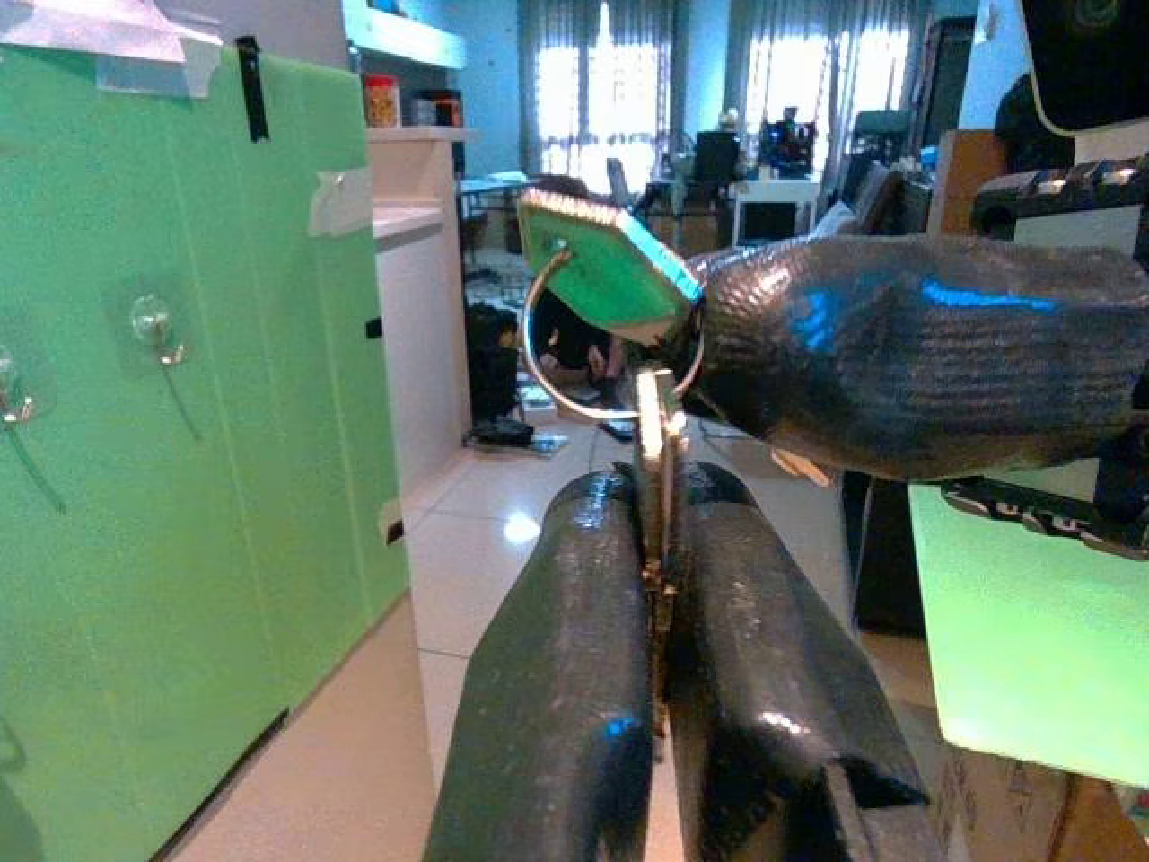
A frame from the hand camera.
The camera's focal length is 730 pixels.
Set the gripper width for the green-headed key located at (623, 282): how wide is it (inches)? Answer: 0.5 in
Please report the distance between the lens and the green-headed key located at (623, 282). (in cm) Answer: 7.7 cm
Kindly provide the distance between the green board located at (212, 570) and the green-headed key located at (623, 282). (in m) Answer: 0.417 m
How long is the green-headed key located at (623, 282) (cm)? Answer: 2.1 cm
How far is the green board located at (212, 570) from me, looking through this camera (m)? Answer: 0.419 m
